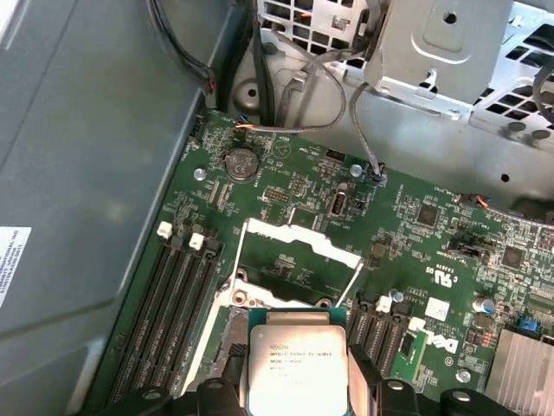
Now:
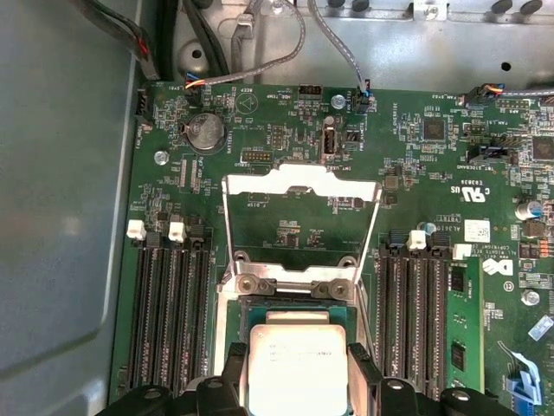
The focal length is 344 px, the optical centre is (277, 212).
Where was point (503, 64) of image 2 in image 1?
[503, 175]
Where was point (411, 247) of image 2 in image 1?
[377, 309]
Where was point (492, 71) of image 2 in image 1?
[492, 178]
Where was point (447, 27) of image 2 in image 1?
[466, 131]
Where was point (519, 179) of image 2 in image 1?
[484, 277]
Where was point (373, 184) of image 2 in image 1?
[359, 257]
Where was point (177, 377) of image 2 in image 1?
[163, 354]
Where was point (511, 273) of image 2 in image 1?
[454, 351]
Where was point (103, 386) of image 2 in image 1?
[102, 345]
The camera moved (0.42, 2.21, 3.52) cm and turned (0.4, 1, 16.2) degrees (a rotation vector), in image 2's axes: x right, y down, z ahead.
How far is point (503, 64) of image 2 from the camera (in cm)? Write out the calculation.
In image 1: (503, 175)
Lens distortion: small
Without the rotation = (503, 175) rotated by (-0.4, -1, -16.2) degrees = (476, 118)
Parallax in y = 118 - 64 = 54 px
Pixels from centre = 118 - 212 = -94 px
Depth = (focal length * move down - pixels from centre * move ahead) / parallax = (344 * 2.21 - (-94) * 3.52) / 54 = (760.24 - (-330.88)) / 54 = 1091.12 / 54 = 20.2 cm
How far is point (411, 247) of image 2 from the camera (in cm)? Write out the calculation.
In image 1: (377, 309)
Lens distortion: small
Without the rotation = (377, 309) rotated by (-0.4, -1, -16.2) degrees = (394, 280)
Parallax in y = 280 - 247 = 33 px
Pixels from centre = 280 - 212 = 68 px
Depth = (focal length * move down - pixels from centre * move ahead) / parallax = (344 * 2.21 - 68 * 3.52) / 33 = (760.24 - 239.36) / 33 = 520.88 / 33 = 15.8 cm
